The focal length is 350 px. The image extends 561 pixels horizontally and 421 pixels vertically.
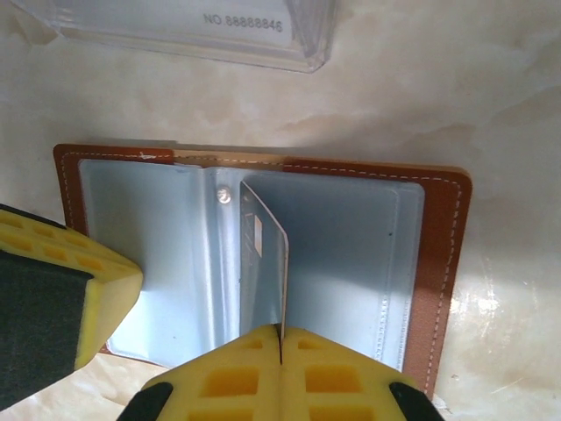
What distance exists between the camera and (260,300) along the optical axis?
123mm

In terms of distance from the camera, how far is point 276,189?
4.64 inches

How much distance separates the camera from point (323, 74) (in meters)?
0.11

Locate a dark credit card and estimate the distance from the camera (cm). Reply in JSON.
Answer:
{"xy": [265, 264], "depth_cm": 12.0}

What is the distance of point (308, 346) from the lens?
0.08m

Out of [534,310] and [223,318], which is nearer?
[534,310]

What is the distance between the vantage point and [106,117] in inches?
5.43

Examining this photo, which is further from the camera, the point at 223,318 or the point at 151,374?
the point at 151,374

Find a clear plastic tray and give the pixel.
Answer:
[193, 26]

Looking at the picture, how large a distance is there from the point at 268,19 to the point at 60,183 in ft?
0.36

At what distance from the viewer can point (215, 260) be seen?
0.13 m

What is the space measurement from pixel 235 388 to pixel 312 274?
56mm

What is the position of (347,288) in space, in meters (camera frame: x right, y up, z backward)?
(0.023, -0.026, -0.120)

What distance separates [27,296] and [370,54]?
0.402 ft

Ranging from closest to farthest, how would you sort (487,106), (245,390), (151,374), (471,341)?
1. (245,390)
2. (487,106)
3. (471,341)
4. (151,374)

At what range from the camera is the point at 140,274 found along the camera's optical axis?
14.0cm

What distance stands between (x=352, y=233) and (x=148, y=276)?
85 millimetres

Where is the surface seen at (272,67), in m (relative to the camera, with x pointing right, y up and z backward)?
(-0.003, 0.048, -0.113)

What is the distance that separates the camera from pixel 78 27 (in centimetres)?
13.0
